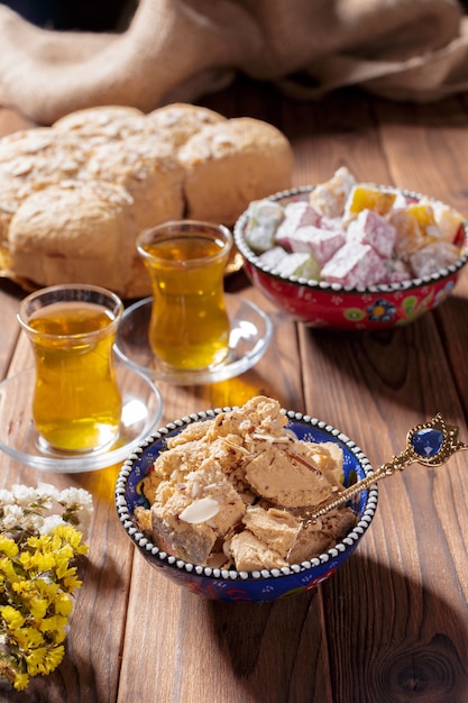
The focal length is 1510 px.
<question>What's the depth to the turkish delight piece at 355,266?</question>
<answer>0.854 m</answer>
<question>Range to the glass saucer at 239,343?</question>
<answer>0.897 m</answer>
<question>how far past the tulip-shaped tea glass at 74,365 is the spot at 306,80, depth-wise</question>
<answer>0.493 m</answer>
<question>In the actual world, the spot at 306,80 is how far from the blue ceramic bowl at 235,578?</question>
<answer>0.710 m</answer>
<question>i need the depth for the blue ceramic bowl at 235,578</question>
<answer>0.657 m</answer>
